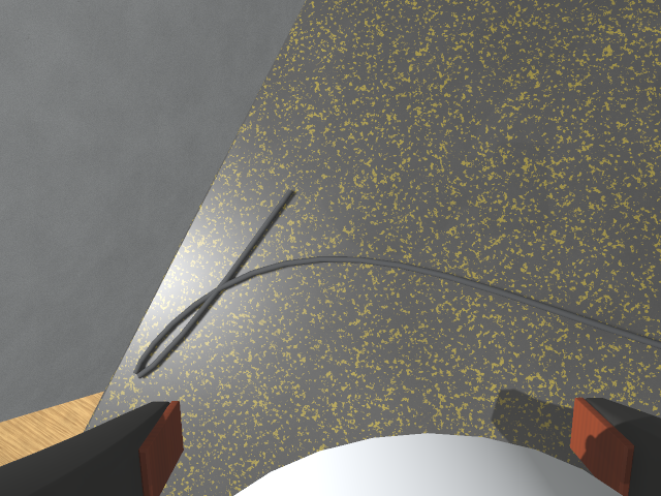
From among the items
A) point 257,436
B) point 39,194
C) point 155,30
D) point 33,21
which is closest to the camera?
point 257,436

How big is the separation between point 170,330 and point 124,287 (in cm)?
43.2

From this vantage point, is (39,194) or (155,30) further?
(155,30)

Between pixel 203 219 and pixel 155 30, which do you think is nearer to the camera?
pixel 203 219

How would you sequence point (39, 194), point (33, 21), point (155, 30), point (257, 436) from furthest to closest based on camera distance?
point (155, 30) > point (39, 194) > point (33, 21) > point (257, 436)

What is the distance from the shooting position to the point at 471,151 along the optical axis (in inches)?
8.85

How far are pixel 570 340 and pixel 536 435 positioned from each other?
0.047 metres

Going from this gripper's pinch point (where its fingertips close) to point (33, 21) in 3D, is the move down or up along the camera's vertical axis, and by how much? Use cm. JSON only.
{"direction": "up", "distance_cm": 22.4}

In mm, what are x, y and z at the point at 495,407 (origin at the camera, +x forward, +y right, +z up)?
(209, 78, -76)

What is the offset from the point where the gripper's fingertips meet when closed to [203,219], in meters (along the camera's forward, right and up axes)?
(0.134, -0.082, 0.060)

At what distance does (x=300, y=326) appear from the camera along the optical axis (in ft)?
0.750

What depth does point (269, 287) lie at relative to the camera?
234 millimetres

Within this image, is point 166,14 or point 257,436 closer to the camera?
point 257,436

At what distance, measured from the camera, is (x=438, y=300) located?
0.718ft

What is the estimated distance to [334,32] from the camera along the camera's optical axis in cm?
24.5

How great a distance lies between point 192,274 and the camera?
0.242m

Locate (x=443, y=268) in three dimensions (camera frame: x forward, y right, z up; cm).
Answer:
(22.0, 5.7, -1.0)

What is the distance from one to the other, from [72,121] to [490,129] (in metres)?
0.389

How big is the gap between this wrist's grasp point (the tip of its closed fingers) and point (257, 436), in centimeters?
13.5

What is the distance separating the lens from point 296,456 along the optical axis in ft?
0.725

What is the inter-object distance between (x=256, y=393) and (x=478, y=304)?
122mm

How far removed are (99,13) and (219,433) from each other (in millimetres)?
383

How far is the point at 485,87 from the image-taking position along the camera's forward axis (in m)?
0.228

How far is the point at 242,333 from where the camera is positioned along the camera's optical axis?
0.233 m

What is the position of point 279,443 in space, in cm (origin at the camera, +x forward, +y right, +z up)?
(22.3, -2.6, -9.9)

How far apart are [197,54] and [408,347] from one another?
47.8 centimetres
